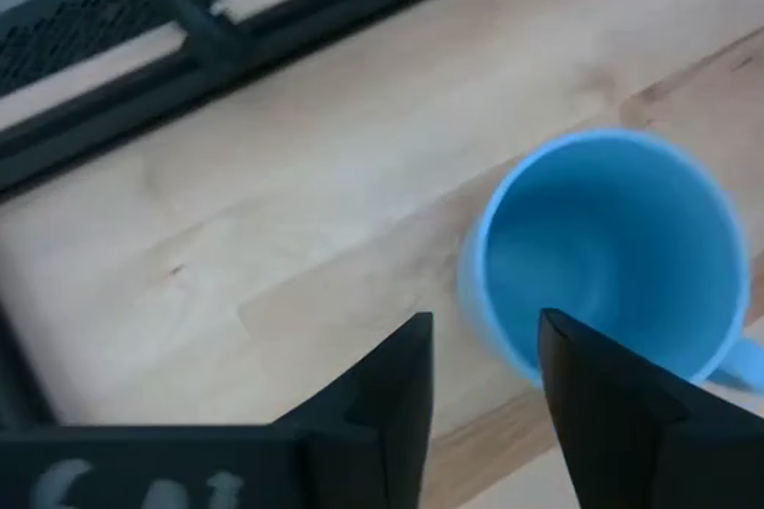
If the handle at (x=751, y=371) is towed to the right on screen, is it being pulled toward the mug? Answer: no
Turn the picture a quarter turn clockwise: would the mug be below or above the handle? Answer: above
